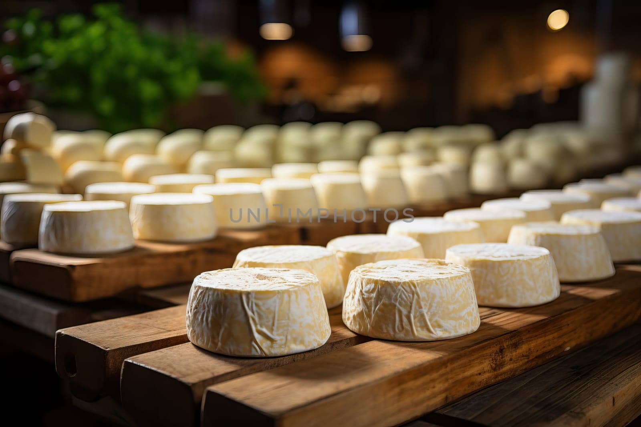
**Question:** I need the length of the aged cheese round at column 257, row 312.
**Answer:** 107 millimetres.

**Question:** Give me the depth of the aged cheese round at column 257, row 312.
**Answer:** 765 millimetres.

